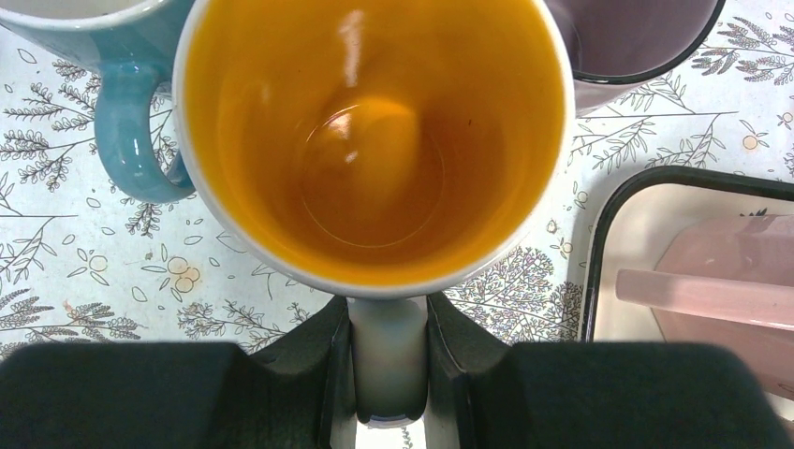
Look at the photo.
Which way should the end effector shift to line up with the handle at pixel (130,79), left or right?
Answer:
Left, judging by the image.
Could you tell me how far to the left or right the mug at pixel (114,35) is from the fingers? Give it in millimetres.
Answer:
71 mm to the left, roughly.
How much farther forward along the tool axis is the handle at pixel (130,79) than the fingertips? Give it in millimetres.
Answer:
Close to 25 mm.
How much distance separates the camera from the mug at pixel (114,35)? Give it in millimetres.
Answer:
Close to 102 mm.
